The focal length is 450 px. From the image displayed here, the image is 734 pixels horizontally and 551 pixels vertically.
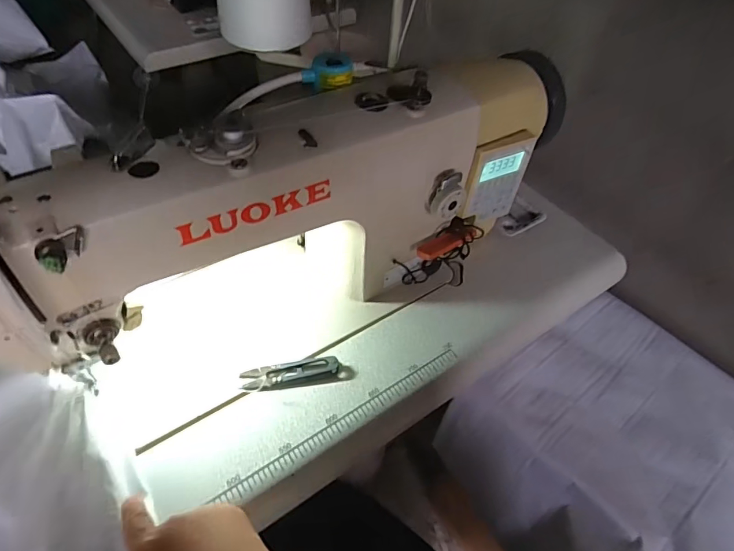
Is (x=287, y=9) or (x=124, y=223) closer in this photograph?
(x=124, y=223)

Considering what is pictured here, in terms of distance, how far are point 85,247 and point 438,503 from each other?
40.97 inches

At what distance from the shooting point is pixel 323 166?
370 mm

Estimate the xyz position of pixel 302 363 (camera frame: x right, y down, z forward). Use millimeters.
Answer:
(-67, 92, 477)

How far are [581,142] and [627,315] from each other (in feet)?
1.56

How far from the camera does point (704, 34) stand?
2.479 feet

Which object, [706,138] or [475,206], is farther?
[706,138]

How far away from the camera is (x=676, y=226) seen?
927 mm

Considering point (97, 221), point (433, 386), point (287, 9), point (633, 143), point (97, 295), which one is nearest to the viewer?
point (97, 221)

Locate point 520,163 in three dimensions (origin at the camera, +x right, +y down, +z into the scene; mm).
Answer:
(173, -126, 509)

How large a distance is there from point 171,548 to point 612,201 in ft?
3.56

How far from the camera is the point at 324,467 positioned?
1.400 feet

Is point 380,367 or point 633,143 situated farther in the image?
point 633,143

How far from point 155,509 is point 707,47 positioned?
3.286 feet

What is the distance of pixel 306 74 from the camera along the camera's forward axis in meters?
0.45

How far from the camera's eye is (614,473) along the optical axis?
24.39 inches

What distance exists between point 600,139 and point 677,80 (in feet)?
0.71

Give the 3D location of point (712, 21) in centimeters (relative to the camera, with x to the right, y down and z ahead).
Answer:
(56.7, -41.7, 74.6)

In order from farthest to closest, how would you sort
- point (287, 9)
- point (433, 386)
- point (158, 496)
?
point (287, 9) → point (433, 386) → point (158, 496)

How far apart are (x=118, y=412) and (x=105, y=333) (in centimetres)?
12.2

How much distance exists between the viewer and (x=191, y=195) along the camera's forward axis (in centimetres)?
32.3

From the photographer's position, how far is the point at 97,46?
178.8 cm

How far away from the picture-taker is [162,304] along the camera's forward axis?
528 millimetres
